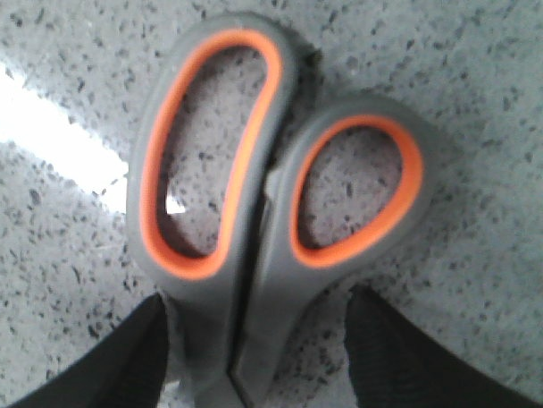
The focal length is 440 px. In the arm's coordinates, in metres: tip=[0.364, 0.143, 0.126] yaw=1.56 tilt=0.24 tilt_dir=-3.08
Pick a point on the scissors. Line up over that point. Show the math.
Scissors: pixel (238, 315)
Spot straight below the gripper: (263, 319)
Gap right in the image ≈ -0.007 m
Gap up in the image ≈ 0.002 m
Image right, in the arm's axes = (cos(yaw), sin(yaw)) = (cos(1.56), sin(1.56)) = (0.011, 1.000)
Image up, in the arm's axes = (-sin(yaw), cos(yaw)) = (-1.000, 0.011)
Move = gap right × image right + gap up × image up = -0.007 × (0.011, 1.000) + 0.002 × (-1.000, 0.011) = (-0.002, -0.007) m
New position = tip + move = (0.364, 0.143) + (-0.002, -0.007) = (0.362, 0.136) m
Distance to move = √((-0.002)² + (-0.007)²) = 0.007 m
Already lined up (within 0.02 m)? 0.007 < 0.02, so yes
